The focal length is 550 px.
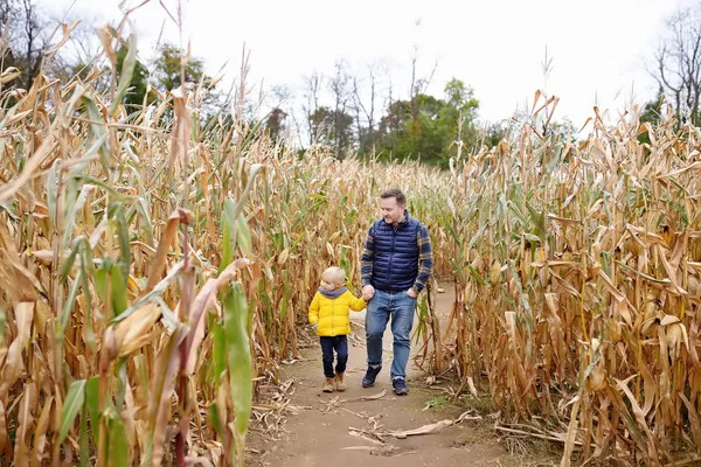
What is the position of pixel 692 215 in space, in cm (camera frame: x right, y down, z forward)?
(171, -9, 275)

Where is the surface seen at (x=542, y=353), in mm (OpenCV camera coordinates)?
(1134, 706, 3242)

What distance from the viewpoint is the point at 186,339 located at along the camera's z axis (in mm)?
1337

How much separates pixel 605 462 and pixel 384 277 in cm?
200

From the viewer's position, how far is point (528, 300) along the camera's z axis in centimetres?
323

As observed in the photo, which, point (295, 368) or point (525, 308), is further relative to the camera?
point (295, 368)

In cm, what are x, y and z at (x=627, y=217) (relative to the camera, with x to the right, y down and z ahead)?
(158, -9, 313)

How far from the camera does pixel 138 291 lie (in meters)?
1.91

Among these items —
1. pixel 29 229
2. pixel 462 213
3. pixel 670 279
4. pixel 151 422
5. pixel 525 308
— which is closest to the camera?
pixel 151 422

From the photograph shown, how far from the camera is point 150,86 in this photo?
8.70ft

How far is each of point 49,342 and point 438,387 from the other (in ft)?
9.80

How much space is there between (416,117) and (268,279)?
28451 mm

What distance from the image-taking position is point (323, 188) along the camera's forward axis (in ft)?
19.4

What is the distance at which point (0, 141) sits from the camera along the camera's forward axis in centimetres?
201

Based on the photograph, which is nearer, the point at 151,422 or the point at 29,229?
the point at 151,422

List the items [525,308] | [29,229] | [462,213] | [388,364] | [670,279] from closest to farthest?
[29,229], [670,279], [525,308], [462,213], [388,364]

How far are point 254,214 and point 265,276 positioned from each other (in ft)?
2.39

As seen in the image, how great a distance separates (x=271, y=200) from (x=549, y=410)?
2.46 metres

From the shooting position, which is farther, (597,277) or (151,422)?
(597,277)

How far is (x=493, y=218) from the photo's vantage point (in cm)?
333

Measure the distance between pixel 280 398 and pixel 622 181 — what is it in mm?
2498

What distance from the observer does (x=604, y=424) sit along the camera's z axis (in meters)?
2.53

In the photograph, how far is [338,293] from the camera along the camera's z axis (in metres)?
4.09
